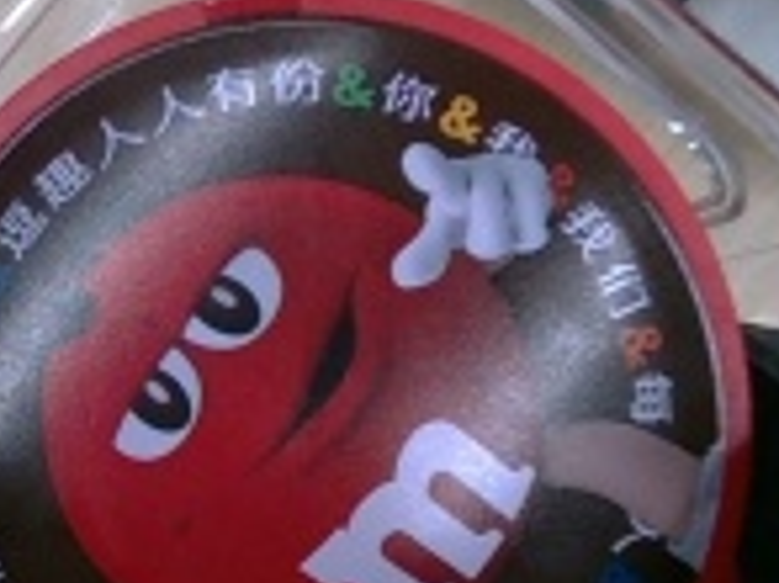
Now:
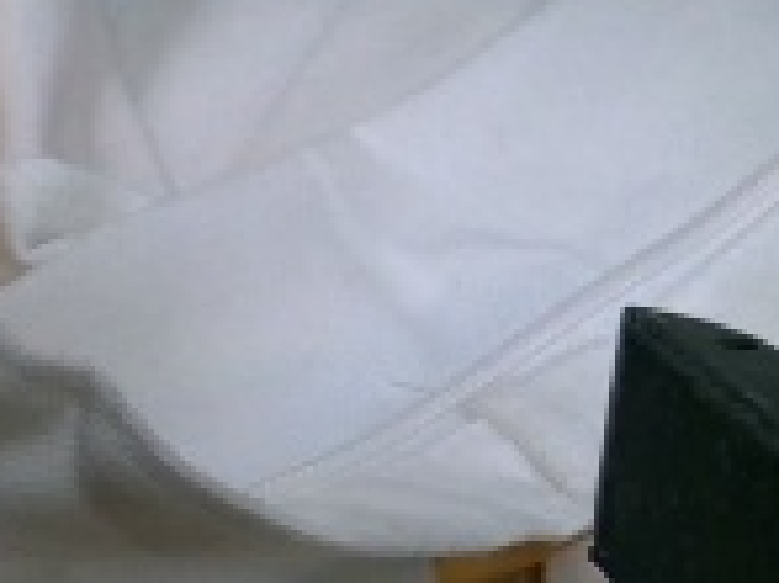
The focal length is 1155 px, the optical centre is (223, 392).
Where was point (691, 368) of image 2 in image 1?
on the gripper
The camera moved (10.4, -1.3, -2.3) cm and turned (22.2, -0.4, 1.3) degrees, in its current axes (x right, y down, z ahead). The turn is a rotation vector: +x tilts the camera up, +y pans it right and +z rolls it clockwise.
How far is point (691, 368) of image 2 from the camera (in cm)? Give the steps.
In image 1: it moves with the camera, so can't triangulate
Depth ≈ 9.5 cm
